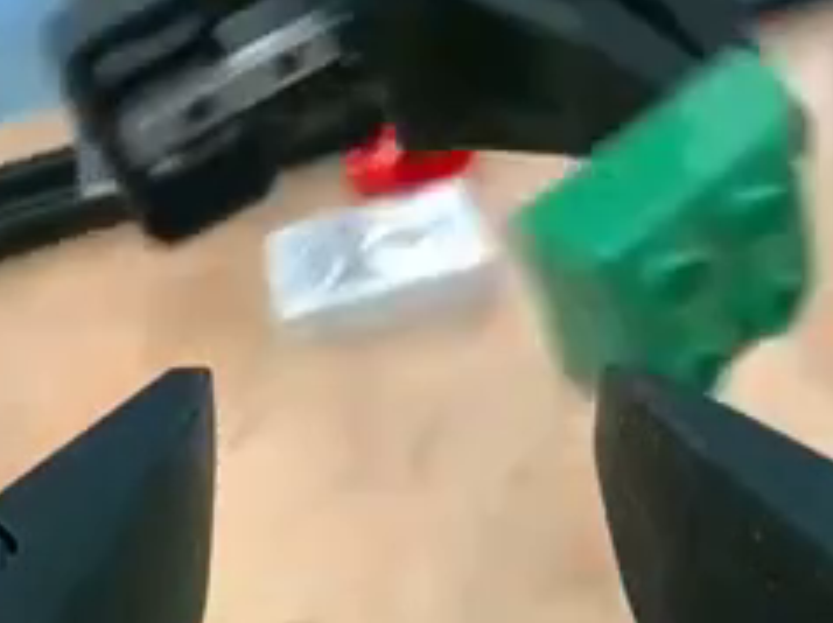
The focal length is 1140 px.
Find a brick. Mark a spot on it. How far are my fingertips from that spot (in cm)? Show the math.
Where the fingertips would meet: at (397, 402), depth ≈ 11.0 cm
Brick: at (670, 229), depth ≈ 15.1 cm
Forward = object depth − fingertip depth = 15.1 − 11.0 = 4.1 cm
Right of the fingertips ≈ 4.0 cm
Down from the fingertips ≈ -1.6 cm
Total distance = √(forward² + right² + down²) = √(4.1² + 4.0² + (-1.6)²) = 5.9 cm
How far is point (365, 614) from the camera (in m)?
0.351
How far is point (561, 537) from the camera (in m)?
0.357
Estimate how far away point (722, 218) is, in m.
0.155
